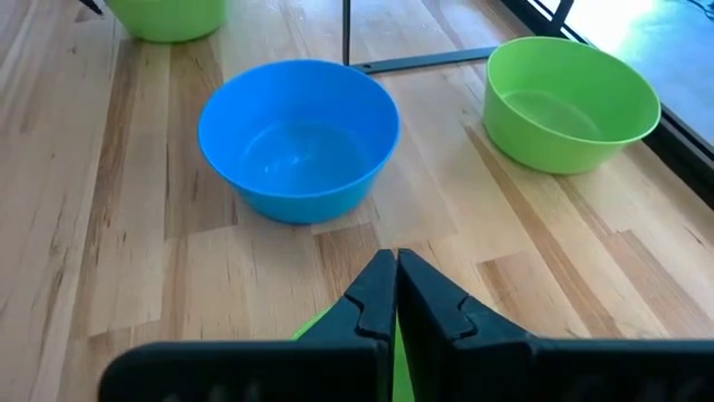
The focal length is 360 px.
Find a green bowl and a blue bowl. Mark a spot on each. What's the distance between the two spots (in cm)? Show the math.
Green bowl: at (571, 105), depth ≈ 30.6 cm
Blue bowl: at (298, 124), depth ≈ 27.5 cm
Gap in the image plane ≈ 22.8 cm
Depth gap = 30.6 − 27.5 = 3.1 cm
Distance = √(gap in the image plane² + depth gap²) = √(22.8² + 3.1²) = 23.0 cm
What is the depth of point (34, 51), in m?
0.320
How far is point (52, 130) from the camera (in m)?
0.267
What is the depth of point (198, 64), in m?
0.323
